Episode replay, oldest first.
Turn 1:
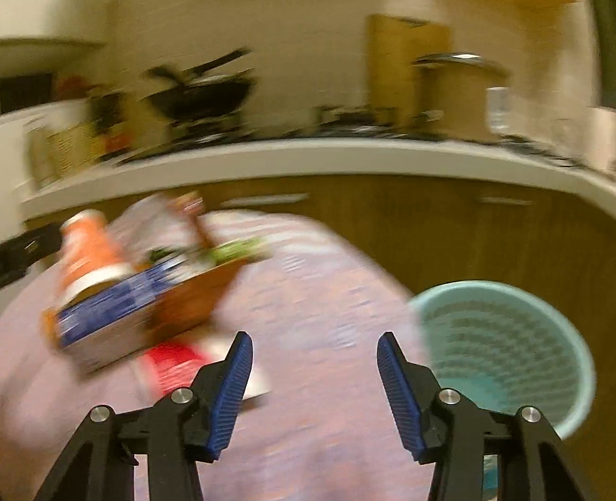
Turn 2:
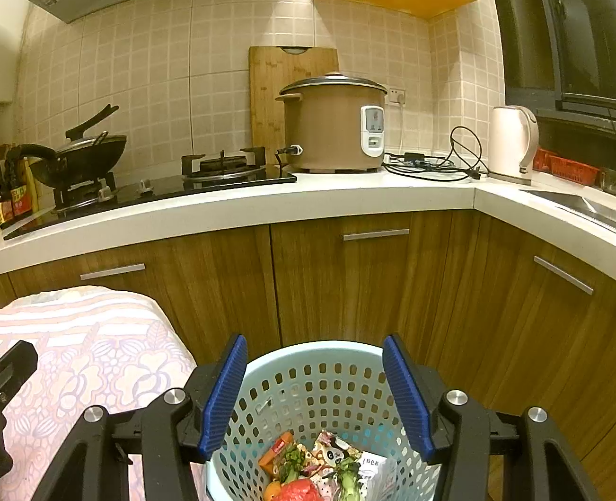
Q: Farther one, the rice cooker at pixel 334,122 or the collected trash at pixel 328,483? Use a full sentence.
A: Out of the rice cooker at pixel 334,122 and the collected trash at pixel 328,483, the one further from the camera is the rice cooker.
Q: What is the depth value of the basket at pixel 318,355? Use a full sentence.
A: Looking through the camera, the basket at pixel 318,355 is about 36.0 centimetres away.
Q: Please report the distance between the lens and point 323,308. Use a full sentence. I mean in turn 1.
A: Measured from the camera, point 323,308 is 27.0 centimetres away.
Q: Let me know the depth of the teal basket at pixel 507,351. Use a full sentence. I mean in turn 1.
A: Relative to the camera, the teal basket at pixel 507,351 sits at a depth of 36.4 centimetres.
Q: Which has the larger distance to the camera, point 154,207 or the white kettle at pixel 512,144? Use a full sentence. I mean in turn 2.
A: Comparing the white kettle at pixel 512,144 and point 154,207, the more distant object is the white kettle at pixel 512,144.
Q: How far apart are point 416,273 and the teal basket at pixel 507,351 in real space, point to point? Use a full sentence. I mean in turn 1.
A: Taking depth into account, point 416,273 and the teal basket at pixel 507,351 are 26.8 centimetres apart.
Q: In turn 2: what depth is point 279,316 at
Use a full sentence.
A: The z-distance from the camera to point 279,316 is 56.3 centimetres.
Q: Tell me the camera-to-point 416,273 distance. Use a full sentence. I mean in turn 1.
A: The depth of point 416,273 is 59.4 centimetres.
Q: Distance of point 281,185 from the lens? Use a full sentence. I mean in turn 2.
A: The camera is separated from point 281,185 by 51.7 centimetres.
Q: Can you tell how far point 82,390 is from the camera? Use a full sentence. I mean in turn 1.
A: The estimated depth of point 82,390 from the camera is 17.7 centimetres.
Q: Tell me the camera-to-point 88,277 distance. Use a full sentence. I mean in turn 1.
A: The distance between the lens and point 88,277 is 19.8 centimetres.
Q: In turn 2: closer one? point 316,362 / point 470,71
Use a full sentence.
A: When point 316,362 and point 470,71 are compared by distance to the camera, the closer is point 316,362.
